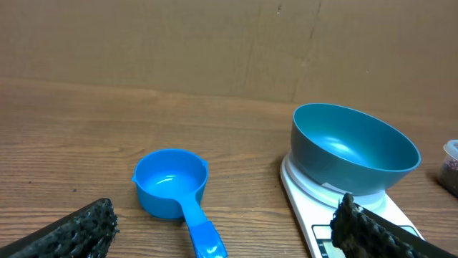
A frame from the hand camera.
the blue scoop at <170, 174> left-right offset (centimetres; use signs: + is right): -8.2
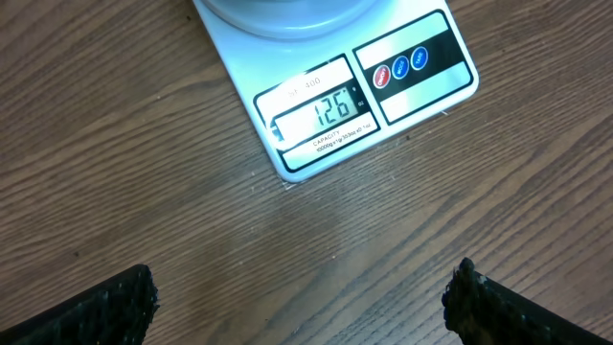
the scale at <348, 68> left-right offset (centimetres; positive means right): 2.7
